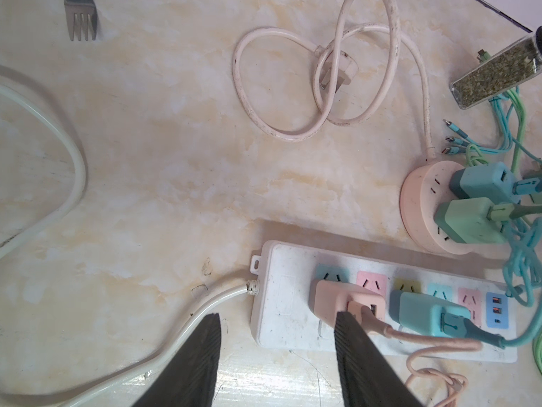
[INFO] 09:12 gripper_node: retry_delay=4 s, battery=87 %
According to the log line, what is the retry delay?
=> 4 s
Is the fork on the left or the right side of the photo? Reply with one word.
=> Left
Between the surface at x=12, y=322 and the surface at x=109, y=33, how much farther out is the latter in metres?
=> 0.037
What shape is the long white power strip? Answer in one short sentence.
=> It is a long rectangle.
Is the round pink socket @ x=424, y=211 set back farther from the camera than the teal plug @ x=424, y=314?
=> yes
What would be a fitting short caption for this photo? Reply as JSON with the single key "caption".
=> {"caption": "Colorful chargers and cables on a pale surface"}
Pick the nearer of the fork @ x=80, y=14 and the pink plug @ x=336, y=300.
=> pink plug
